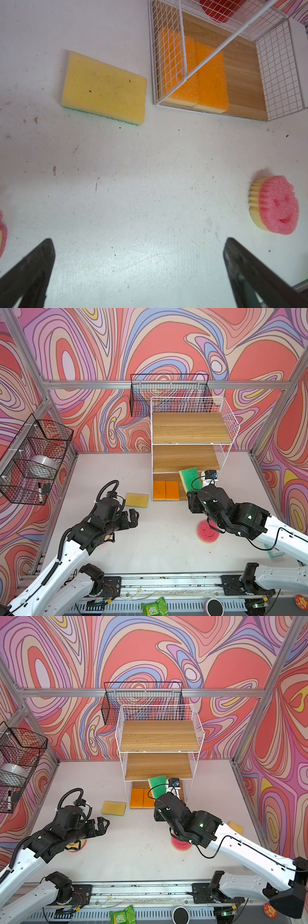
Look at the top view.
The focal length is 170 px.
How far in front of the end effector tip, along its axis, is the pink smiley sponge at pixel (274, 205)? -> Around 7.1 in.
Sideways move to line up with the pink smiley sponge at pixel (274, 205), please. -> Right 10.2 in.
